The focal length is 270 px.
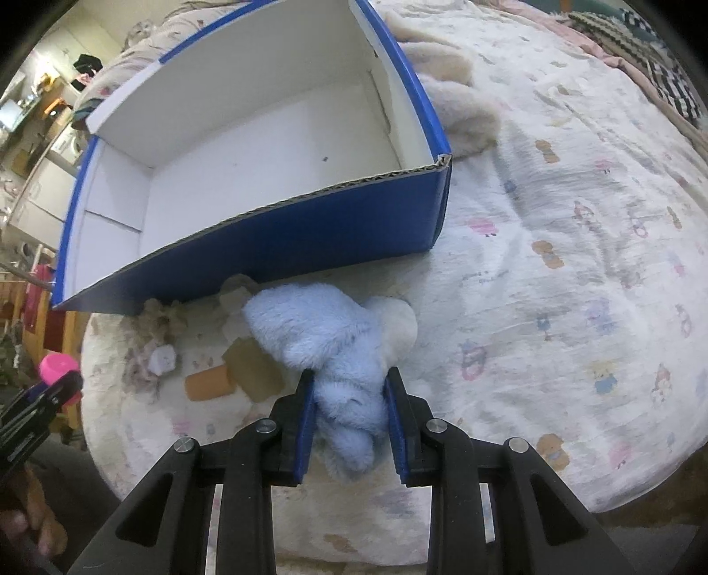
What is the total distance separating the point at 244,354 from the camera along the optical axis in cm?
18.5

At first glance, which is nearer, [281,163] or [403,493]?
[403,493]

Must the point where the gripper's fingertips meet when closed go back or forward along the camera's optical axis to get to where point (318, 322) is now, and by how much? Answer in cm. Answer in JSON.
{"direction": "back", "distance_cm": 2.6}

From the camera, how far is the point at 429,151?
8.2cm

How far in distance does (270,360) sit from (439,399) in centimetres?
11.7

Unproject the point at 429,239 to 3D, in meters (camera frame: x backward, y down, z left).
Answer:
(-0.156, -0.041, -0.046)

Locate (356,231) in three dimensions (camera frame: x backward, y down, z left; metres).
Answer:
(-0.125, -0.035, -0.002)

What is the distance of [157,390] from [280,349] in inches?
7.97

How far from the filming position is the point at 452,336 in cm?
16.5

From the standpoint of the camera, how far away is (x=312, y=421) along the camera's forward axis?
0.095 m

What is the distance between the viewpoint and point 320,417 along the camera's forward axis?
103 mm

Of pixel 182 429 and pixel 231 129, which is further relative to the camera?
pixel 231 129

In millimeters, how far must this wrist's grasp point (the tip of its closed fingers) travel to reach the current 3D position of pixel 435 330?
70

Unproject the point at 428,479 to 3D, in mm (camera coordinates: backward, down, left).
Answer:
(-62, 47, -21)

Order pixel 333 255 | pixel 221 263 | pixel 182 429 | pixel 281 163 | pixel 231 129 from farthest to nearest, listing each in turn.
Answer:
1. pixel 231 129
2. pixel 281 163
3. pixel 182 429
4. pixel 333 255
5. pixel 221 263

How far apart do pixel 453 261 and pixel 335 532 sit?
0.213 m

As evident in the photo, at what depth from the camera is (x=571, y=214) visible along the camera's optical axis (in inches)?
6.21

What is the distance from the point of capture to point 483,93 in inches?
7.69

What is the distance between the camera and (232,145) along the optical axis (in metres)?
0.241

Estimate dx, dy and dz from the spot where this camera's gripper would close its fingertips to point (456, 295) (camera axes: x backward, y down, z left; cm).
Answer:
(-4.2, -4.4, -6.8)

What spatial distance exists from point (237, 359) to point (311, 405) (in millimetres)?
114

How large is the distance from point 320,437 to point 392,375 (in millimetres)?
40

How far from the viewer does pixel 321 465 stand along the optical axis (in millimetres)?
159

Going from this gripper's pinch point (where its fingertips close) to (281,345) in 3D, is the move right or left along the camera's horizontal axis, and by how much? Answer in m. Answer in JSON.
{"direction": "left", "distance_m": 0.029}

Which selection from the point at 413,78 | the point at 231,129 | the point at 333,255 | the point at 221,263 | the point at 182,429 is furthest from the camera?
the point at 231,129

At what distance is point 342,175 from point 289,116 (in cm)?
10.8

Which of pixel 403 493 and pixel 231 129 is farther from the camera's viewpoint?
pixel 231 129
